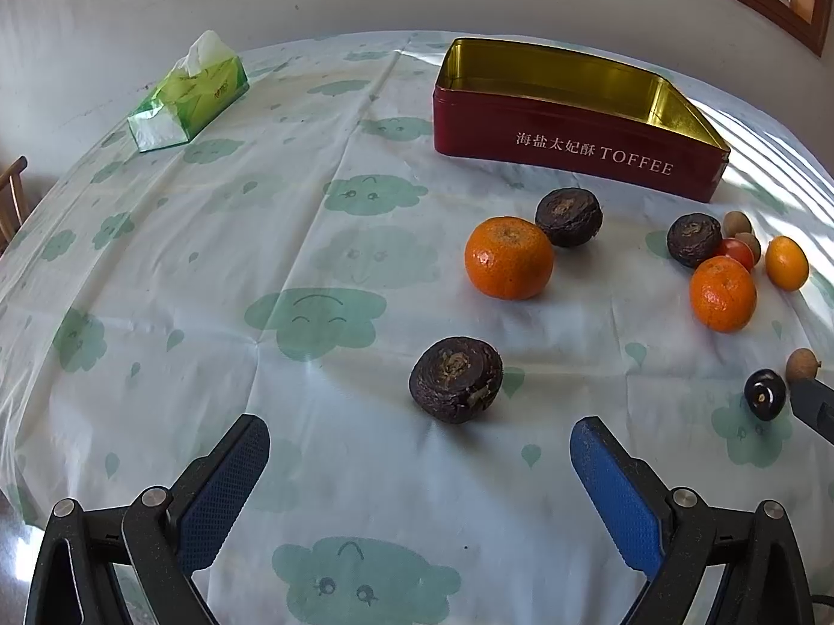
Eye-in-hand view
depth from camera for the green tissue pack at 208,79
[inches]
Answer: Somewhere near 12.0 inches.
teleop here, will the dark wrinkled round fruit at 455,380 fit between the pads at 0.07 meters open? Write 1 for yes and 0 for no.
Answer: 1
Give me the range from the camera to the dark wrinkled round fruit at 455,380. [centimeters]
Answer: Close to 13.1 centimeters.
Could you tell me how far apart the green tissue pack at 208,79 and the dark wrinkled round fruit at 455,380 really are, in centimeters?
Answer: Straight line: 41.6 centimeters.
